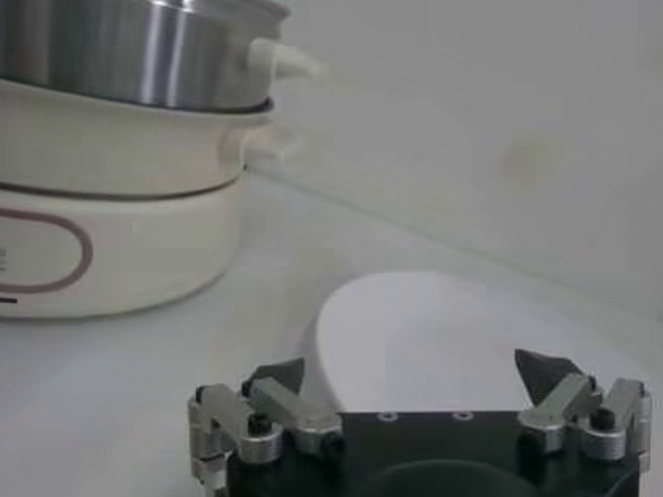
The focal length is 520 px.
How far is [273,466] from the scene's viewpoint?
0.473 feet

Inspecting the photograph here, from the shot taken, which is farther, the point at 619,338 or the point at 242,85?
the point at 619,338

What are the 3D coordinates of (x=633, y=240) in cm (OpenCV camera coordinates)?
(39.6, -1.0, 64.1)

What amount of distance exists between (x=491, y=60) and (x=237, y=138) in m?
0.406

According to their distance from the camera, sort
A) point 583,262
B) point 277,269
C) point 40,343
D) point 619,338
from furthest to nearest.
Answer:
point 583,262, point 619,338, point 277,269, point 40,343

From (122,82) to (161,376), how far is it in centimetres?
17.4

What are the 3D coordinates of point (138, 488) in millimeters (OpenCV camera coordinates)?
(-92, 115, 261)

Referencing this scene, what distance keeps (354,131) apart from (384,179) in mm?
75

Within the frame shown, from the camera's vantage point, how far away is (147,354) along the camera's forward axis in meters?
0.350

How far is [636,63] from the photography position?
58.1 centimetres

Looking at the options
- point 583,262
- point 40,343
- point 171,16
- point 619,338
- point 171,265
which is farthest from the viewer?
point 583,262

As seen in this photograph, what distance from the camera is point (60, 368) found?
32.1 cm

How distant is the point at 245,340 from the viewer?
15.32 inches

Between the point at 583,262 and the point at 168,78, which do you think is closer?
the point at 168,78

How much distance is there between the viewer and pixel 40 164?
29.9 centimetres

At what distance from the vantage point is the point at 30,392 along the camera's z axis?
30.0cm

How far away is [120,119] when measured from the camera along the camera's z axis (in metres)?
0.302

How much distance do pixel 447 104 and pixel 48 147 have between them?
0.489m

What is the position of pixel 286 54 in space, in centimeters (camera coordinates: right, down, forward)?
(-2.9, -12.9, 34.9)

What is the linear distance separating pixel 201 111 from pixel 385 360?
0.216 m

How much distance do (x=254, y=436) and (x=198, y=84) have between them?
0.241 meters

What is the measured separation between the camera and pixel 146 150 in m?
0.321
